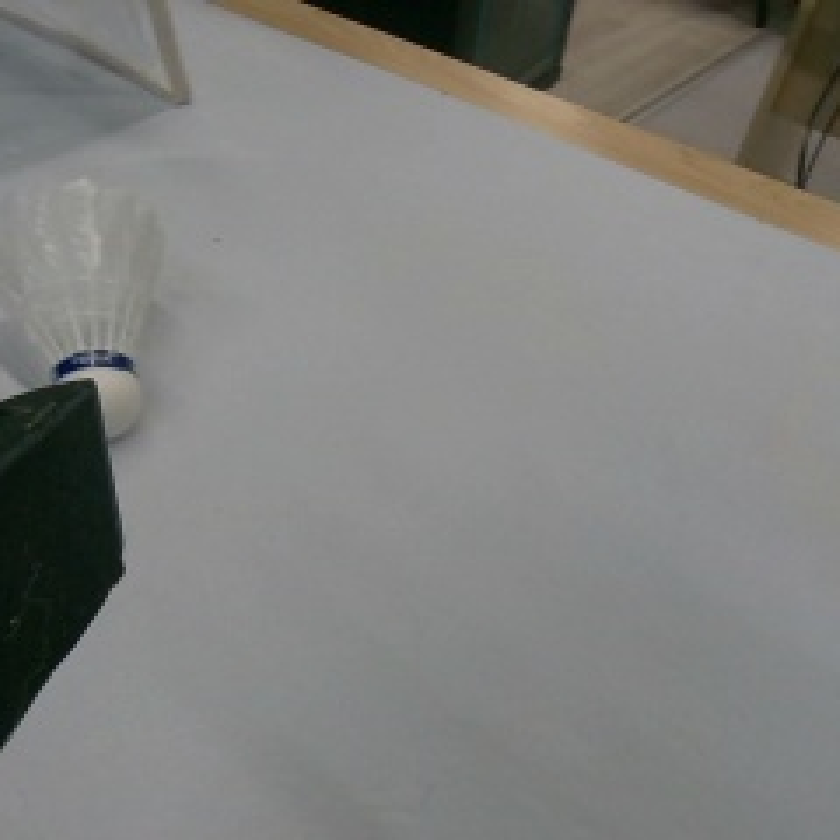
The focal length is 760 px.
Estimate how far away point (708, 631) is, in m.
0.221
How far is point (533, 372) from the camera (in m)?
0.292
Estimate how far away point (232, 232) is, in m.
0.337
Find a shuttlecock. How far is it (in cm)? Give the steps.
Location: (82, 281)
Opposite edges: (34, 340), (161, 247)
Span in the image = √((161 − 34)² + (340 − 247)²) = 157 px
Real span ≈ 5.3 cm
Distance = focal length × real span / span in the image = 760 × 5.3 / 157 = 25.7 cm
